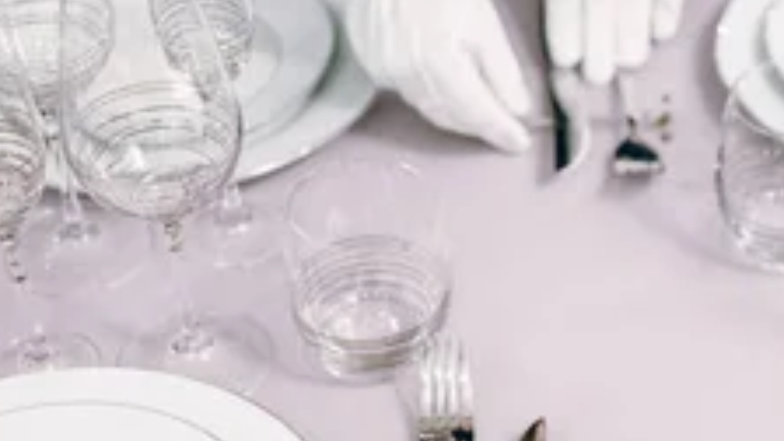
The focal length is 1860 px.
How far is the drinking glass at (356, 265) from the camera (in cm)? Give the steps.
Edge pixels: (366, 151), (366, 379)
Real span ~ 12.2 cm
Apparent span = 379 - 151 = 228 px
Depth = focal length * real span / apparent span = 1860 * 12.2 / 228 = 99.5 cm
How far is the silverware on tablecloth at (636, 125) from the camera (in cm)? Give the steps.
Edge pixels: (631, 75), (624, 178)
Real span ~ 6.0 cm
Apparent span = sqrt((631 - 624)**2 + (178 - 75)**2) = 103 px
Depth = focal length * real span / apparent span = 1860 * 6.0 / 103 = 108.3 cm
